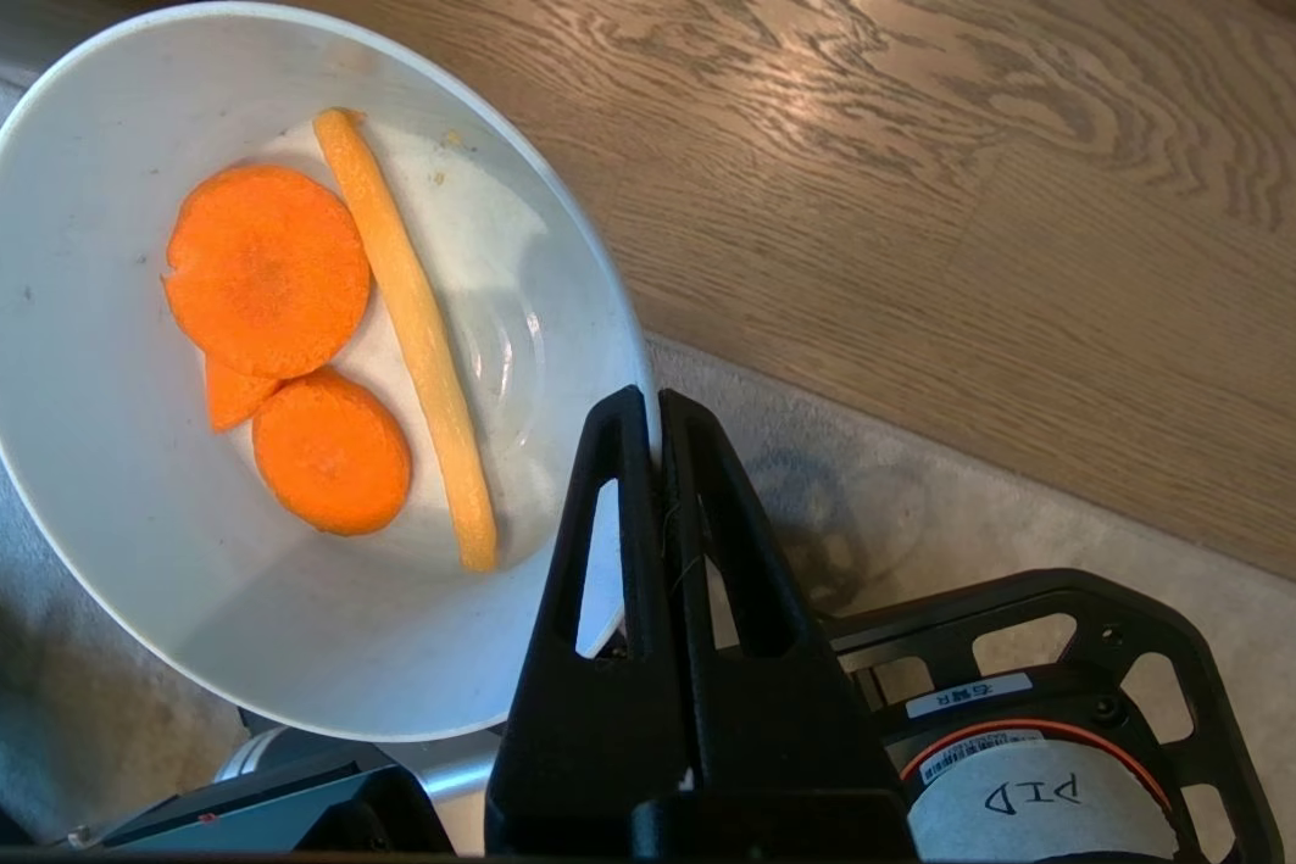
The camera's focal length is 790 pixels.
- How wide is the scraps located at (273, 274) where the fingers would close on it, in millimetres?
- ~40 millimetres
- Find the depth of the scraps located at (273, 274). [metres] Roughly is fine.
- ~0.15 metres
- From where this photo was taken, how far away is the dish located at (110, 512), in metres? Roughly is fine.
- ~0.15 metres
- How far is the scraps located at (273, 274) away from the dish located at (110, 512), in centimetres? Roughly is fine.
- ~6 centimetres
